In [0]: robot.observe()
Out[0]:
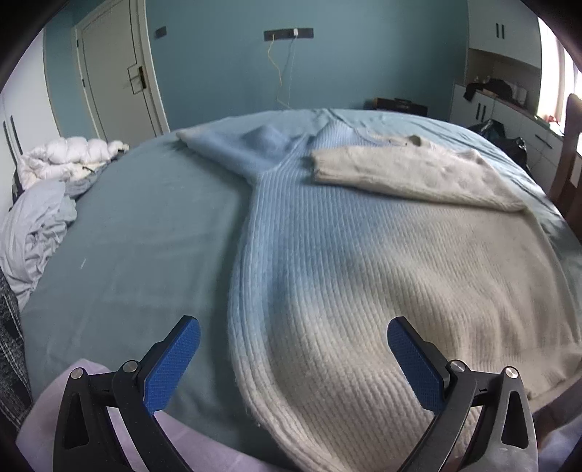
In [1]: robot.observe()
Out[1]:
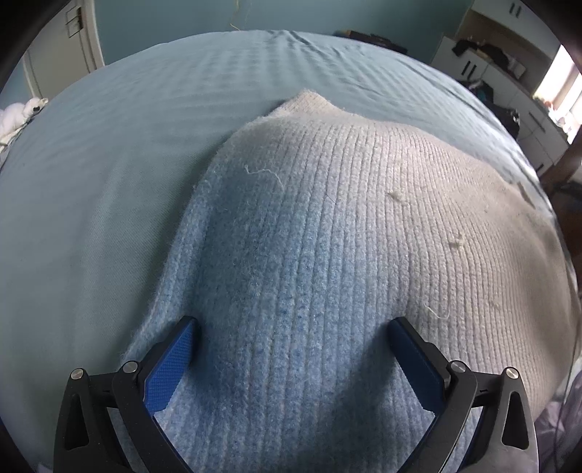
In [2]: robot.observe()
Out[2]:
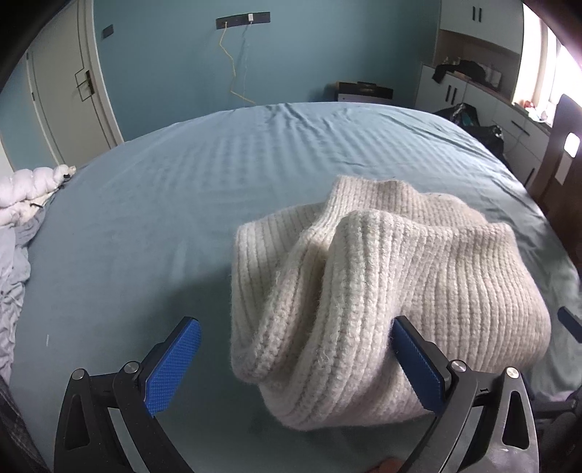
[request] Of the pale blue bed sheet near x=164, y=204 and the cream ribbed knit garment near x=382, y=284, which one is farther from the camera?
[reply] The pale blue bed sheet
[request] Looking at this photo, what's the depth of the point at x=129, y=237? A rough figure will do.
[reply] Approximately 299 mm
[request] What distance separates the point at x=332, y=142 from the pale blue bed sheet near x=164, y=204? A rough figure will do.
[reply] Approximately 374 mm
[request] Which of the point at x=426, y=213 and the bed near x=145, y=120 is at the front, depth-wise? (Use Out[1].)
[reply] The point at x=426, y=213
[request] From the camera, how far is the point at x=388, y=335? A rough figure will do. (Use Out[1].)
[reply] Approximately 99 mm
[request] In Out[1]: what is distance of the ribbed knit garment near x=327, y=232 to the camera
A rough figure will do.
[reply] Approximately 109 mm
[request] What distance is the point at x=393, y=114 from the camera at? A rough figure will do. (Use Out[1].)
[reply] Approximately 243 mm
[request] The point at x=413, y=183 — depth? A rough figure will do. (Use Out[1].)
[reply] Approximately 140 mm
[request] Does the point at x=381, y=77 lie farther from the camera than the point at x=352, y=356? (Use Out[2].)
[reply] Yes
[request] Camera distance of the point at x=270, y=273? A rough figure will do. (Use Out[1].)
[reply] Approximately 101 mm
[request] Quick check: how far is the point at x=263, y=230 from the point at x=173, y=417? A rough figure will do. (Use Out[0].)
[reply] Approximately 222 mm
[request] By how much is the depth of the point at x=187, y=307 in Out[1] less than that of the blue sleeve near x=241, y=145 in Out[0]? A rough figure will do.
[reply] 352 mm
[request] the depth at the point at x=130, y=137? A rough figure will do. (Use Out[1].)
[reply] Approximately 187 mm
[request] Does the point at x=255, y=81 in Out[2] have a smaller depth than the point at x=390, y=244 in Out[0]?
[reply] No
